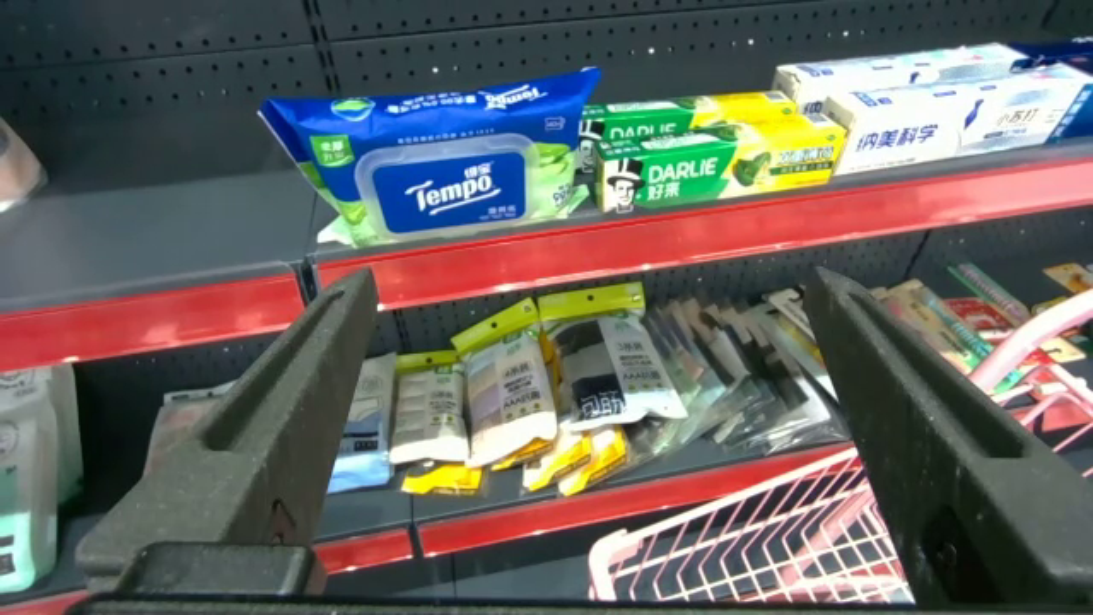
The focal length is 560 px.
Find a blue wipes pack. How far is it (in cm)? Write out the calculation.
Position in the image: (434, 164)
Edge pixels: (304, 173), (575, 147)
Apparent size = √((575 - 304)² + (173 - 147)²) = 272 px
Actual size ≈ 17.9 cm
Depth = focal length · actual size / apparent size = 560 · 17.9 / 272 = 36.9 cm
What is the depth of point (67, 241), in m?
0.43
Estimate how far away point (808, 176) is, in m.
0.50
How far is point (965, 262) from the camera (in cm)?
110.0
